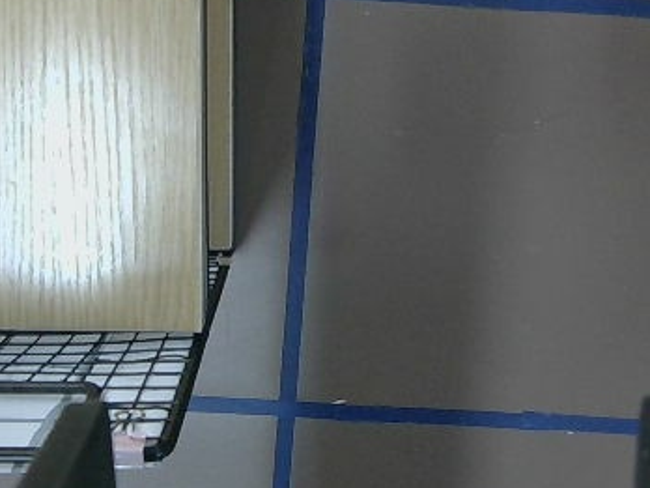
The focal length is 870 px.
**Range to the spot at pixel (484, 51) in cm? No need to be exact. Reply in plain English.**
The distance between the lens and the spot at pixel (484, 51) is 47 cm.

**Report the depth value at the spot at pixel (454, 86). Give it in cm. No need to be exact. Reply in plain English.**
The photo places the spot at pixel (454, 86) at a depth of 47 cm.

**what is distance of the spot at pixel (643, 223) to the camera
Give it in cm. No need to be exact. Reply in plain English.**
Along the camera's viewing axis, the spot at pixel (643, 223) is 49 cm out.

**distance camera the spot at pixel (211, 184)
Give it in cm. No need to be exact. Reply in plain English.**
The scene depth at the spot at pixel (211, 184) is 44 cm.

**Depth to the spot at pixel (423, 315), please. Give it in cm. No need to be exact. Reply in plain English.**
Relative to the camera, the spot at pixel (423, 315) sits at a depth of 49 cm.

